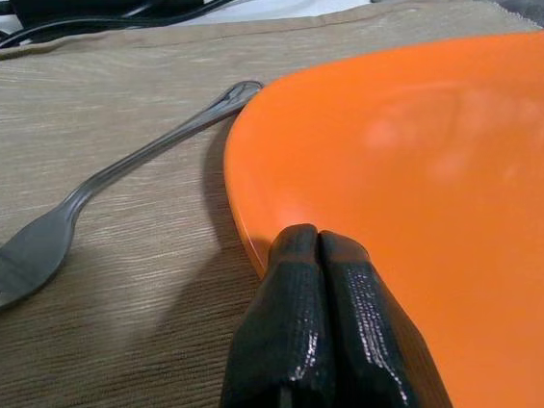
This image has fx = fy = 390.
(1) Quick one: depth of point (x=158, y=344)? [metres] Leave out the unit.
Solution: 0.102
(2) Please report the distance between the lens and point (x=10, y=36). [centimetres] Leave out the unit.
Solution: 24.7
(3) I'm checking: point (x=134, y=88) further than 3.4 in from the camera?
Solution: yes
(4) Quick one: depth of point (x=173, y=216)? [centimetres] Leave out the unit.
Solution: 13.6
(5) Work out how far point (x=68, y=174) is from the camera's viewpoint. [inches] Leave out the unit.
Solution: 6.2
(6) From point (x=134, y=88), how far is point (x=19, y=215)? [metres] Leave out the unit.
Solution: 0.096
